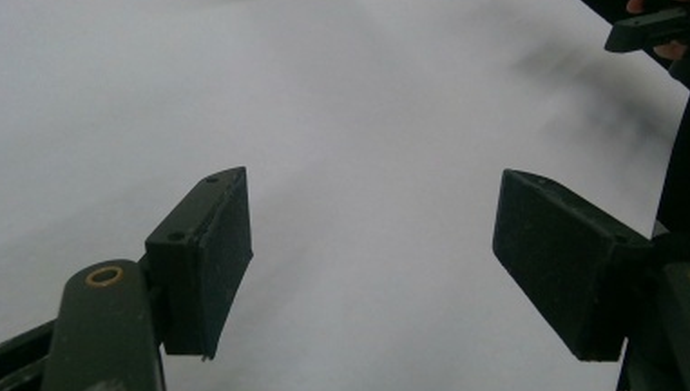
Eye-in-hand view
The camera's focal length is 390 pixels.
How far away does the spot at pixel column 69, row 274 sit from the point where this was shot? I'd estimate 5.0 inches.
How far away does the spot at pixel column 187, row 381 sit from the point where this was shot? I'd estimate 5.0 inches.
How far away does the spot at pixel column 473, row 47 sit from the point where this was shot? I'd estimate 12.6 inches.
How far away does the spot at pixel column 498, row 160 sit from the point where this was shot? I'd estimate 10.1 inches.
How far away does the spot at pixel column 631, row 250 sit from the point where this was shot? I'd estimate 2.7 inches.
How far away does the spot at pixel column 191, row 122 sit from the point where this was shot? I'd estimate 7.0 inches.
